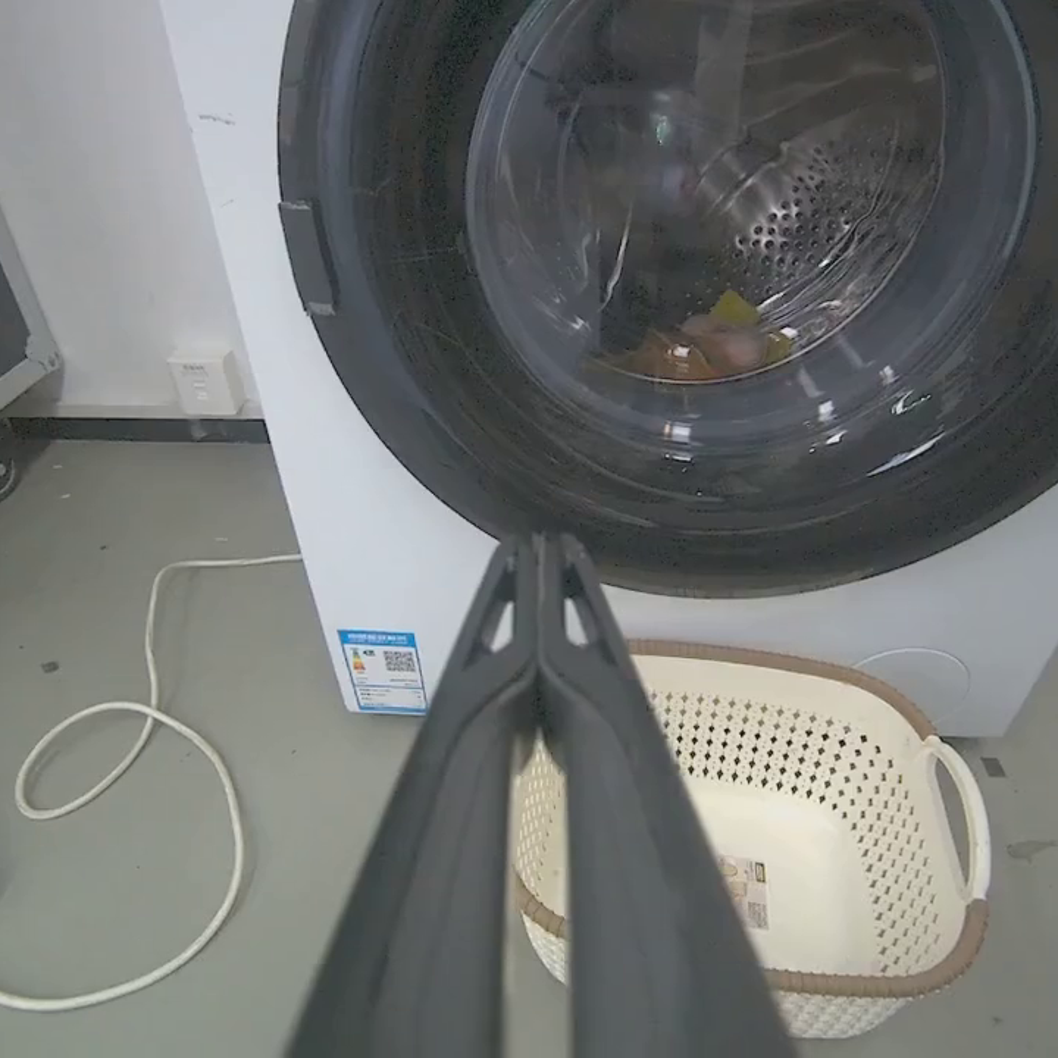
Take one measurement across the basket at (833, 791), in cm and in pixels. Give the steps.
True size: about 24.6 cm
Edges: (777, 654), (918, 997)
Apparent size = sqrt((918 - 777)^2 + (997 - 654)^2) = 371 px
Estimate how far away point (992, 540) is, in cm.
51.5
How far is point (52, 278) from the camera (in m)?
1.056
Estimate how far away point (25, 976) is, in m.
0.538
